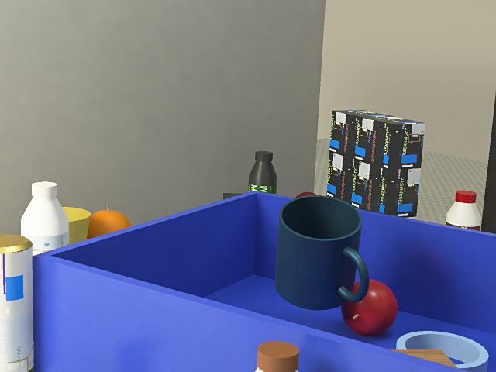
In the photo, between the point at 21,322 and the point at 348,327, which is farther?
the point at 348,327

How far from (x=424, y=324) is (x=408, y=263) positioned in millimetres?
77

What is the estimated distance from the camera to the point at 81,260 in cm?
79.4

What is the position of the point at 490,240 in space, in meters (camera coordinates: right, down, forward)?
(0.280, 0.063, 0.900)

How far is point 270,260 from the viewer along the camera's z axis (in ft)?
3.514

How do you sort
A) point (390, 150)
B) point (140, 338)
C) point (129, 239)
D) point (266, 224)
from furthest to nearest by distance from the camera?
1. point (390, 150)
2. point (266, 224)
3. point (129, 239)
4. point (140, 338)

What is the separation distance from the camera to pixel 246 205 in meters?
1.049

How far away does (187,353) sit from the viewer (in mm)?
662

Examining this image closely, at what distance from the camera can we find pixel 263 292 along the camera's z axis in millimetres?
1020

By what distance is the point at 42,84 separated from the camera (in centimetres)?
114.9

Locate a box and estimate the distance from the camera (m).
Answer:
(375, 162), 1.181 m

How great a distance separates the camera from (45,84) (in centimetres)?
115.2

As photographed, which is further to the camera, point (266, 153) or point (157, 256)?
point (266, 153)

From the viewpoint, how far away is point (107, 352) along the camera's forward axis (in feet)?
2.348

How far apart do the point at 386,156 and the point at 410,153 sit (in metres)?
0.040

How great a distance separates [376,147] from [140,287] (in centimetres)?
59.2

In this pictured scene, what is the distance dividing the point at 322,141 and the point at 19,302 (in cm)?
620.1

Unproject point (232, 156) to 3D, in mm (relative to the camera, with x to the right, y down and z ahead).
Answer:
(-28, -53, 1390)
